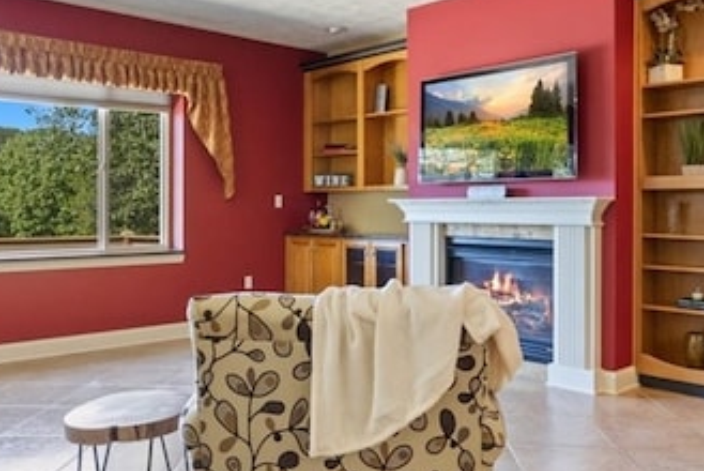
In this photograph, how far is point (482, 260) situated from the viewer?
16.0ft

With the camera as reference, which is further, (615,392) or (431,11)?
(431,11)

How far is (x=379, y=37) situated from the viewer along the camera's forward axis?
6249 mm

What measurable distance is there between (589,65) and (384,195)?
2584 mm

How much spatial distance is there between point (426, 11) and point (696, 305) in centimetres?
284

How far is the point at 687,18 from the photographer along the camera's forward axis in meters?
4.29

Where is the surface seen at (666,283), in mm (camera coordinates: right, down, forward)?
(2097, 317, 4443)

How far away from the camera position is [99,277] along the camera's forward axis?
5489 mm

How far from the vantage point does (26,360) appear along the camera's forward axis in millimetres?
5009

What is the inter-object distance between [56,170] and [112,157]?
18.4 inches

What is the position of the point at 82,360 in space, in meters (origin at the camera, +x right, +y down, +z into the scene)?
(-2.05, 0.95, 5.02)

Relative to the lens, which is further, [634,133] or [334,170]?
[334,170]

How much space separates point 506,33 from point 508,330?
11.1 ft

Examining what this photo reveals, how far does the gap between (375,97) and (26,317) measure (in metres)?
3.58

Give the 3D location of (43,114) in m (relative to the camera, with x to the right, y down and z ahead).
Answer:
(-2.51, -0.99, 5.34)

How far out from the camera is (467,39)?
484 cm

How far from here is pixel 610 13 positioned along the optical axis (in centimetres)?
409

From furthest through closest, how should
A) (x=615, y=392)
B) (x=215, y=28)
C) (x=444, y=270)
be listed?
(x=215, y=28) → (x=444, y=270) → (x=615, y=392)

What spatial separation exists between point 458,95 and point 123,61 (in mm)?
2769

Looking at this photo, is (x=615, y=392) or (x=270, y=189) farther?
(x=270, y=189)

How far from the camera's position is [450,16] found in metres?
4.94

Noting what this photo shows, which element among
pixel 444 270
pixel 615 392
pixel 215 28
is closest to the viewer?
pixel 615 392

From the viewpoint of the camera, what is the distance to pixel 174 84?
5.71 metres
